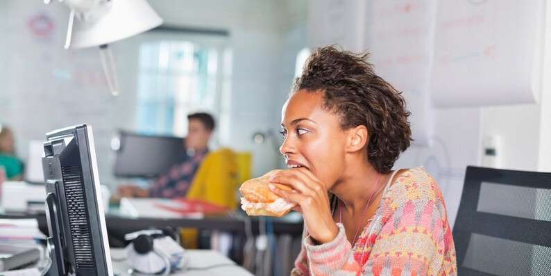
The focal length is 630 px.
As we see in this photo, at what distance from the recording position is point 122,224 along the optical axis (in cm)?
331

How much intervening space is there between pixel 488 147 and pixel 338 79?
1130mm

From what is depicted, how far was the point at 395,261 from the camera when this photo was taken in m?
1.31

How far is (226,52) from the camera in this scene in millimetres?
7379

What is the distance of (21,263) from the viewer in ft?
6.59

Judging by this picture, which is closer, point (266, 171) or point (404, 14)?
point (404, 14)

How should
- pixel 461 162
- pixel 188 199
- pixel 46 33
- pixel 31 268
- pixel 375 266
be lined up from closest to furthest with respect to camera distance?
pixel 375 266
pixel 31 268
pixel 461 162
pixel 188 199
pixel 46 33

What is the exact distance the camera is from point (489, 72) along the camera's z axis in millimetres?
2330

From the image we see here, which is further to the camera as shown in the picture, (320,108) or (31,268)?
(31,268)

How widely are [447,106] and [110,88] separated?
139 centimetres

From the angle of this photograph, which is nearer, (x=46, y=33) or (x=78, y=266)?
(x=78, y=266)

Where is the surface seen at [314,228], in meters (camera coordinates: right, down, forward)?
(0.08, 0.19, 1.30)

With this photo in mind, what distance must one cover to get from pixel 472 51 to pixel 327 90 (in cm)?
117

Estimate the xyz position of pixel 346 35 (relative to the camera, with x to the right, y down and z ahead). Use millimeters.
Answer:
(413, -593, 3656)

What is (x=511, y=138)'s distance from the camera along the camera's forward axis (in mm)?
2311

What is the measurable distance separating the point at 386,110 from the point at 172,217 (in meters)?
2.08

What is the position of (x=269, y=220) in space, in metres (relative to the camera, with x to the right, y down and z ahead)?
(-0.04, 0.49, 3.75)

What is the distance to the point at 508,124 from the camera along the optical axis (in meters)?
2.34

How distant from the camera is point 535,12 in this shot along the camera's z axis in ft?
7.00

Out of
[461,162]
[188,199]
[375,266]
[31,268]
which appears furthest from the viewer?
[188,199]

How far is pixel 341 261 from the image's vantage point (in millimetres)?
1274

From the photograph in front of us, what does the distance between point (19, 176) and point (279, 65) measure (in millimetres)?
3349

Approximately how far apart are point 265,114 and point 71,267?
6005 millimetres
